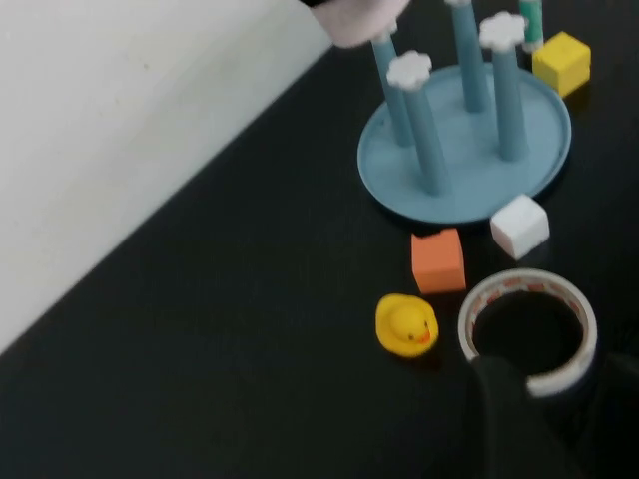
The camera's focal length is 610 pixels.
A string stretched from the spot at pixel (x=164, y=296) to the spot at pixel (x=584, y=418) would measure 0.373 m.
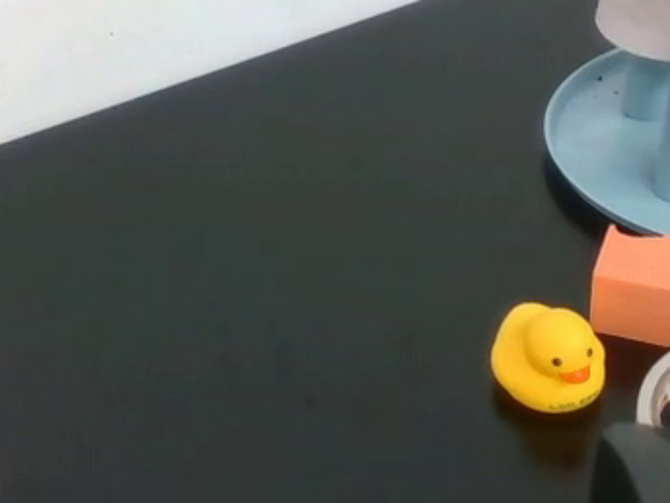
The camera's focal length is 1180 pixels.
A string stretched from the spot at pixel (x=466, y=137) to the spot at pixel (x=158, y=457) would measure 0.268 m.
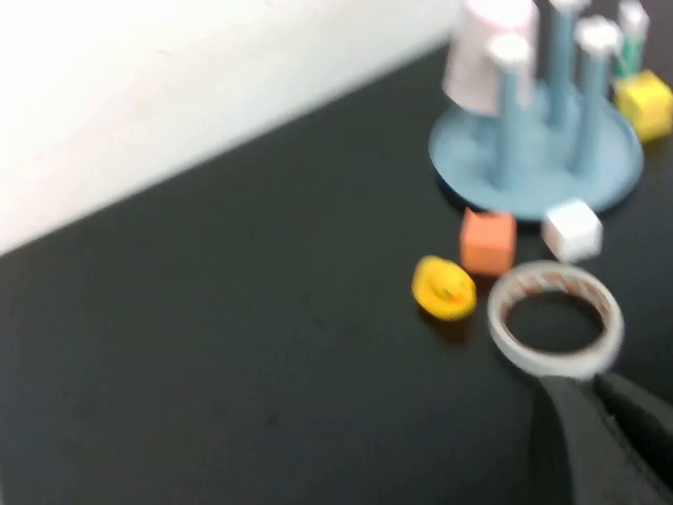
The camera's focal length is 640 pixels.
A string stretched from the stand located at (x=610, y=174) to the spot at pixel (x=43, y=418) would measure 0.534 m.
